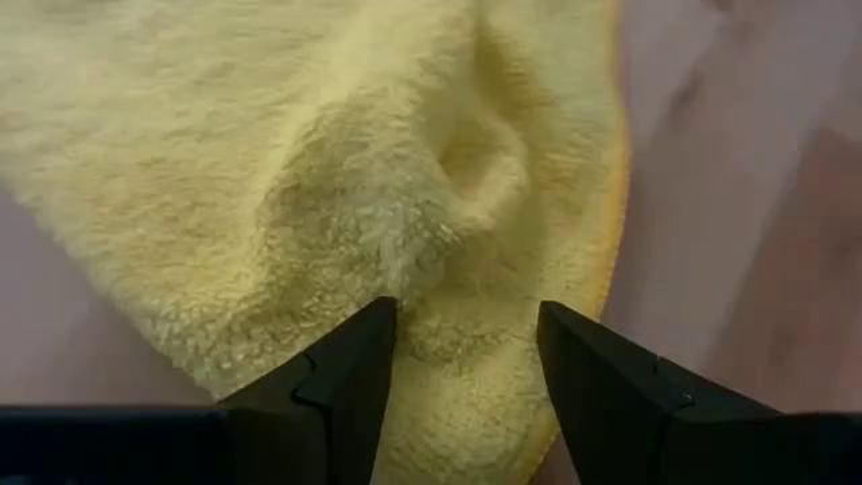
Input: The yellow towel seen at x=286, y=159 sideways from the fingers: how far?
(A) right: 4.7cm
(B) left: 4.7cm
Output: B
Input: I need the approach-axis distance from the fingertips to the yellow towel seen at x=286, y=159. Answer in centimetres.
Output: 1.3cm
